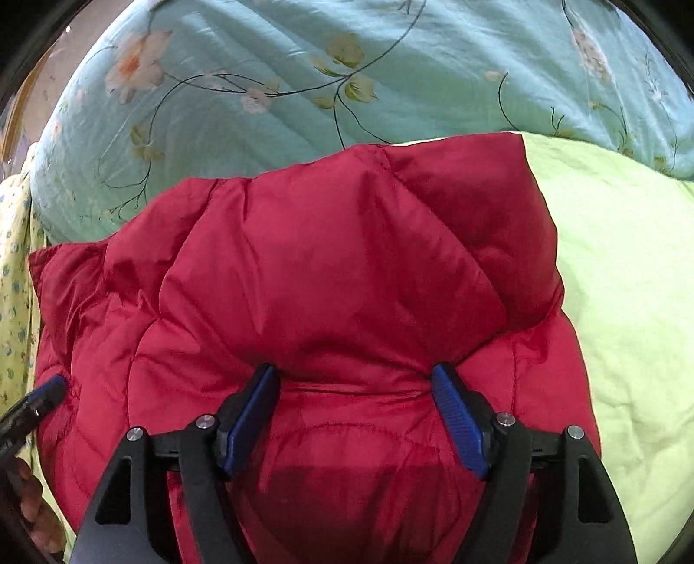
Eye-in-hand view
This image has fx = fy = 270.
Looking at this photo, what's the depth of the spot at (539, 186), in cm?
17.6
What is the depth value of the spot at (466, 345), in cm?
10.4
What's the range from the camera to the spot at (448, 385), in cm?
9.1
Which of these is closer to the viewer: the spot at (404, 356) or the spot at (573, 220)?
spot at (404, 356)
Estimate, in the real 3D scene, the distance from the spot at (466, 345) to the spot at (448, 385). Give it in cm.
2.2
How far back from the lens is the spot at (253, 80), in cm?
18.4
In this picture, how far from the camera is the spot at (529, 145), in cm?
19.1
